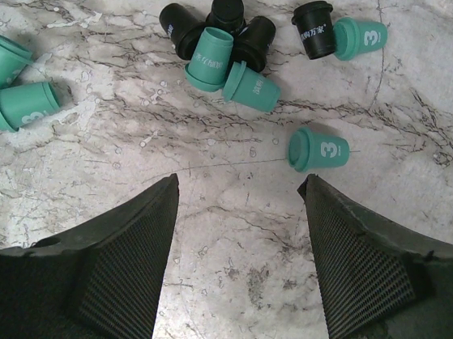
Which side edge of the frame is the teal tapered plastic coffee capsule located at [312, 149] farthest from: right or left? Left
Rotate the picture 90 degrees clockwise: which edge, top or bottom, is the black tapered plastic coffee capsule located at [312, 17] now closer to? Bottom
